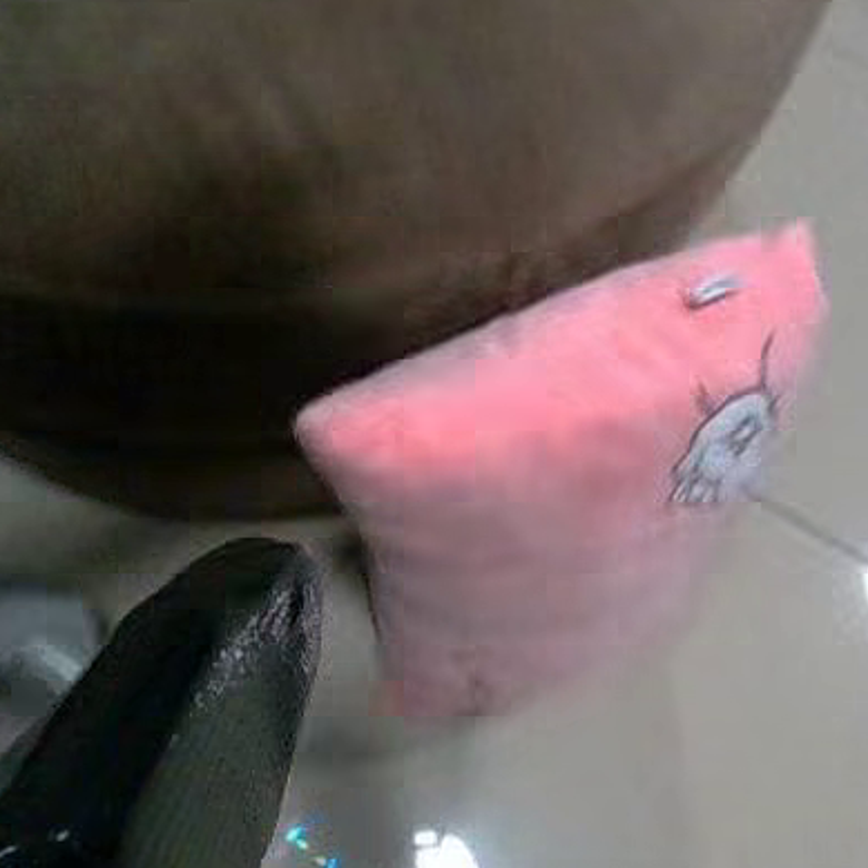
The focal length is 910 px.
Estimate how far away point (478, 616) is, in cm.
51.1
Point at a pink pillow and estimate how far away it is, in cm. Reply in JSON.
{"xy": [538, 471], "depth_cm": 42.9}
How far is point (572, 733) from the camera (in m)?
0.70
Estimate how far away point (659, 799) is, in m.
0.69
